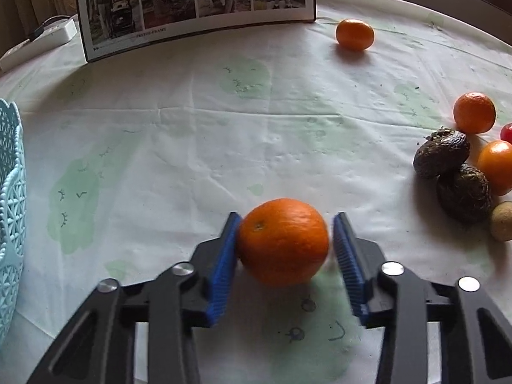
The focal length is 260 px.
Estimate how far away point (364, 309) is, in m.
0.065
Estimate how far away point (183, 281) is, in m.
0.070
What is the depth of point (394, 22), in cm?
33.9
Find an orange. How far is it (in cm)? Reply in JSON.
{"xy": [283, 241], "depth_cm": 9.3}
